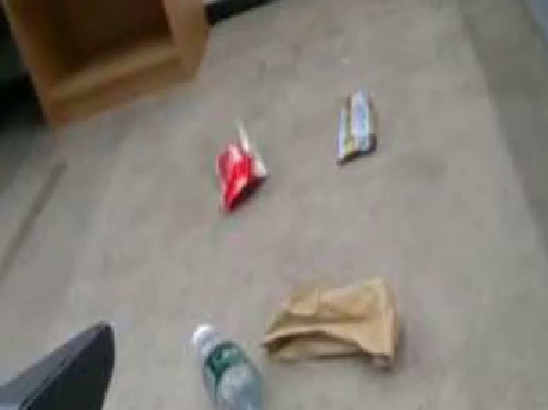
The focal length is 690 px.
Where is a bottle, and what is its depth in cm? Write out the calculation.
Position in the image: (233, 384)
Endpoints: (207, 388), (253, 365)
Size in the image = sqrt((253 - 207)^2 + (388 - 365)^2) = 51 px
True size: about 5.9 cm
Depth = focal length * true size / size in the image = 690 * 5.9 / 51 = 79.8 cm
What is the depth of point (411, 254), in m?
0.983
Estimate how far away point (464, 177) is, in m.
1.077
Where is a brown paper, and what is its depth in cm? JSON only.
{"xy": [321, 322], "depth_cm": 86.4}
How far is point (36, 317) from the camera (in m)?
1.171
